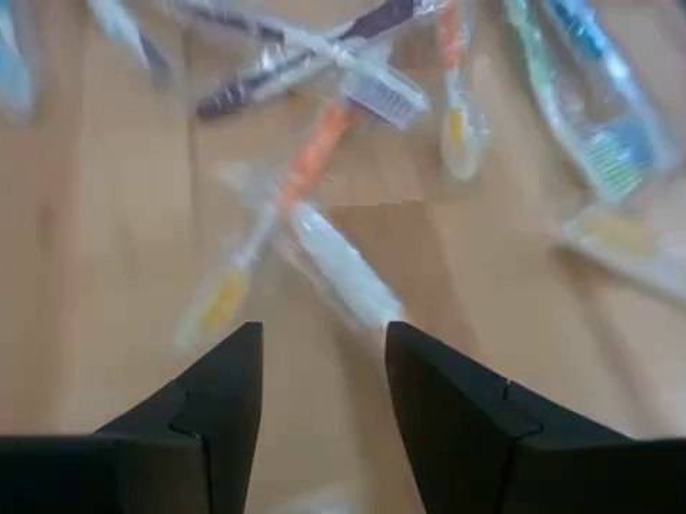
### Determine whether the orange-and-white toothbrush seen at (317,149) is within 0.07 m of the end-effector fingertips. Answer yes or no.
no

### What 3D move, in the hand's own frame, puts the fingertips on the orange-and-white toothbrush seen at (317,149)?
0.001 m to the right, 0.033 m up and 0.101 m forward

